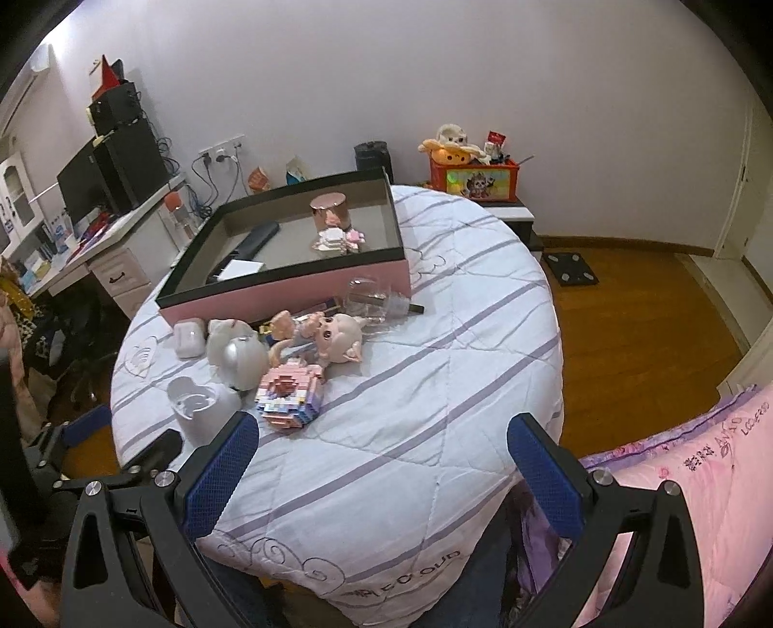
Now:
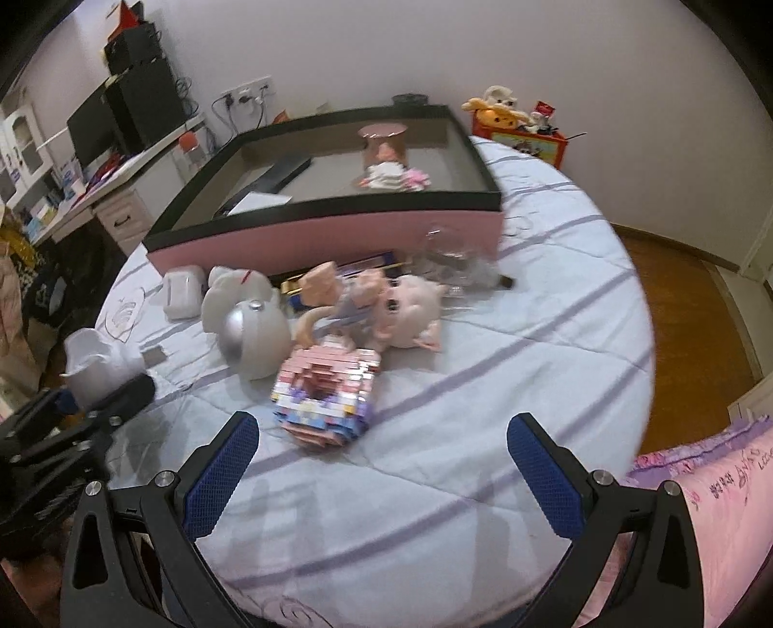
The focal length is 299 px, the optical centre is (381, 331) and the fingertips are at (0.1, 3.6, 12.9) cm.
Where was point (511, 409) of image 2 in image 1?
[415, 396]
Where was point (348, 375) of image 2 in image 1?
[301, 379]
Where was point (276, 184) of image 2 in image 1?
[252, 250]
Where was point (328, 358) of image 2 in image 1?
[289, 371]
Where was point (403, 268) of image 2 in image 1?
[340, 309]
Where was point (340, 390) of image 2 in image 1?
[296, 389]
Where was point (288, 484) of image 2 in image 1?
[268, 455]
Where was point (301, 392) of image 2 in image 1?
[274, 394]
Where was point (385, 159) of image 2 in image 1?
[331, 224]
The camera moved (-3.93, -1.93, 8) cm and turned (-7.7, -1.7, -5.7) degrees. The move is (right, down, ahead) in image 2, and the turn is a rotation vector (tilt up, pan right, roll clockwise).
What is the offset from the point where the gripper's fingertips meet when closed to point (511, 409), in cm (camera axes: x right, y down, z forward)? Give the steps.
In image 1: (415, 396)
Lens distortion: too large to triangulate
Depth by eye ≈ 14.0 cm
Right of the camera ≈ 6.7 cm
Down from the camera ≈ 4.0 cm
Offset = (right, down, depth) − fingertips = (6.7, 4.0, 14.0) − (0.1, 3.6, 12.9) = (6.6, 0.4, 1.1) cm
Between the fingers? no
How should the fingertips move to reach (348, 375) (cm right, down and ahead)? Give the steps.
In image 1: (301, 379)
Lens distortion: small
Without the rotation = (301, 379) rotated by (7.7, 1.7, 5.7) degrees = (309, 331)
Disparity in y = 331 − 375 = -44 px
Pixels from centre = 331 − 331 = 0 px
Depth = (focal length × move down − pixels from centre × move ahead) ÷ disparity = (299 × (-1.93) − 0 × 8) ÷ (-44) = (-577.07 − 0) ÷ (-44) = -577.07 ÷ (-44) = 13.1 cm
Right of the camera = (x − centre x) × depth ÷ focal length = (348 − 381) × 13.1 ÷ 299 = -1.4 cm
Down from the camera = (y − centre y) × depth ÷ focal length = (375 − 331) × 13.1 ÷ 299 = 1.9 cm
Offset = (right, down, depth) − fingertips = (-1.4, 1.9, 13.1) − (0.1, 3.6, 12.9) = (-1.5, -1.7, 0.2) cm
Between the fingers? maybe
